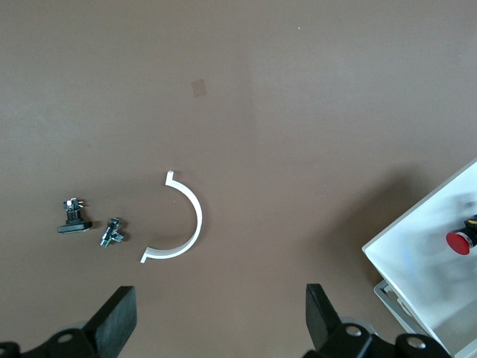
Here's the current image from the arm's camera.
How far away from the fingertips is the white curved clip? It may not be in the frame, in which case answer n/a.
Roughly 421 mm
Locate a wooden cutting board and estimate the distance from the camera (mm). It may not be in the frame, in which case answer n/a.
n/a
